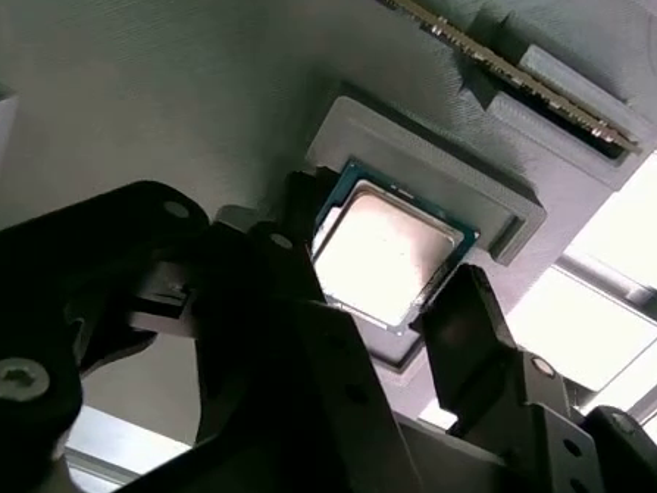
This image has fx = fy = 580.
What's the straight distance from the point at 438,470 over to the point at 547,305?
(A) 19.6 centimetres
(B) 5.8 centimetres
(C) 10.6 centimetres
C
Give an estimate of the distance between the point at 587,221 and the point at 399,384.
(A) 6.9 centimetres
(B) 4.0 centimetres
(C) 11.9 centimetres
A
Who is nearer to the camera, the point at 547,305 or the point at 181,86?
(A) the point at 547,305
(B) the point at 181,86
B
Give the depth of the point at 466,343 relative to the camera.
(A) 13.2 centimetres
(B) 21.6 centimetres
A
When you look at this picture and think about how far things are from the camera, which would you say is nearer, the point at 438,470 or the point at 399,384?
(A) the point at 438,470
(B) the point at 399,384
A
